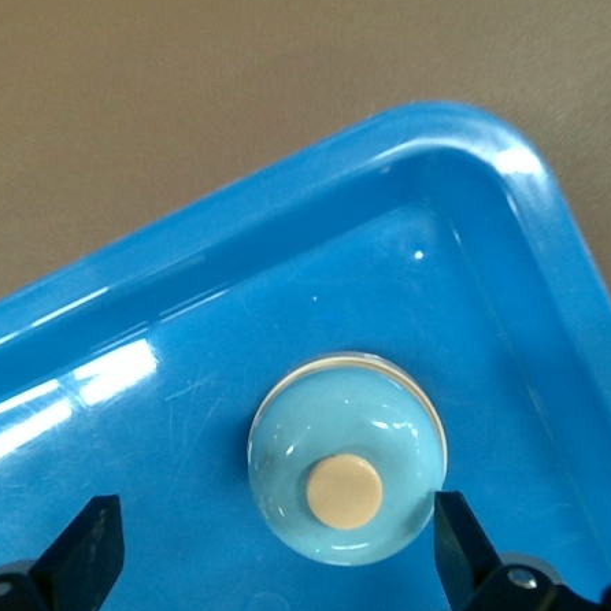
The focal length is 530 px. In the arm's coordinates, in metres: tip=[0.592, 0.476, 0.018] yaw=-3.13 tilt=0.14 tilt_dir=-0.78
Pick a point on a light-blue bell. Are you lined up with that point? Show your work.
Light-blue bell: at (345, 478)
Going straight down, the gripper lands at: (277, 503)
Error right in the picture ≈ 0.022 m
Error up in the picture ≈ 0.016 m
Picture right, in the arm's axes = (cos(yaw), sin(yaw)) = (cos(-3.13), sin(-3.13)) = (-1.000, -0.012)
Picture up, in the arm's axes = (-sin(yaw), cos(yaw)) = (0.012, -1.000)
Move = error right * picture right + error up * picture up = 0.022 * (-1.000, -0.012) + 0.016 * (0.012, -1.000) = (-0.022, -0.016) m
Goal = tip + move = (0.592, 0.476) + (-0.022, -0.016) = (0.570, 0.460) m
Length of the move = sqrt((-0.022)^2 + (-0.016)^2) = 0.027 m
Lined up (within 0.02 m)? 0.027 >= 0.02, so no
